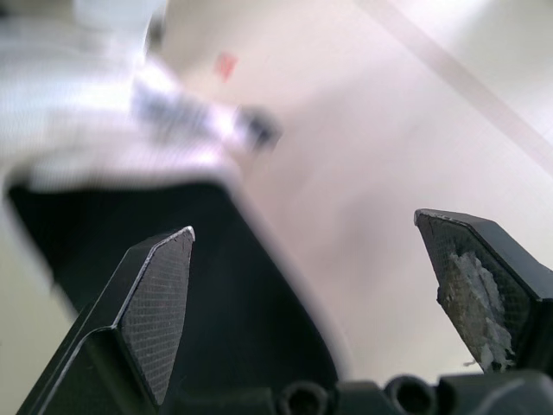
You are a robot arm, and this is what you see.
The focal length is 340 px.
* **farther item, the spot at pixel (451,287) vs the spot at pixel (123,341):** the spot at pixel (451,287)
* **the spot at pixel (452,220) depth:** 0.08 m
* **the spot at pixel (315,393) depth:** 0.06 m
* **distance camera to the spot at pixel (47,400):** 0.05 m
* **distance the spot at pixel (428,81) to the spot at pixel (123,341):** 0.20 m
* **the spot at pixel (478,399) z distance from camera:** 0.05 m
